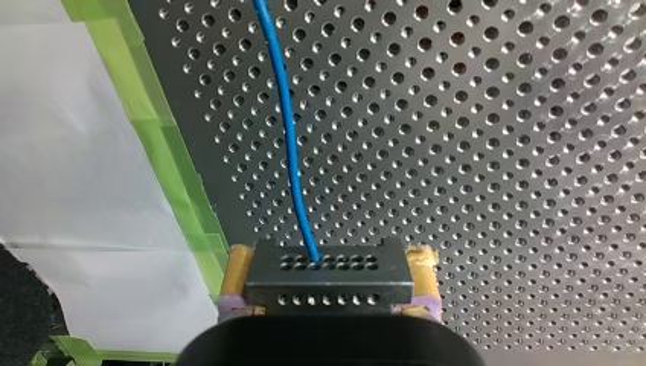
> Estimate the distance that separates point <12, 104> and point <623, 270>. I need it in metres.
roughly 0.546 metres
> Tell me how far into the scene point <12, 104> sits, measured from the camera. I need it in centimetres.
roughly 40.0 centimetres
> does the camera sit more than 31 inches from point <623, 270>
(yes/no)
no
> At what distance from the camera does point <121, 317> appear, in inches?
roughly 23.4 inches
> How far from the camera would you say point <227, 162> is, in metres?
roughly 0.389 metres
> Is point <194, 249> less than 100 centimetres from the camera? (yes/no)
yes
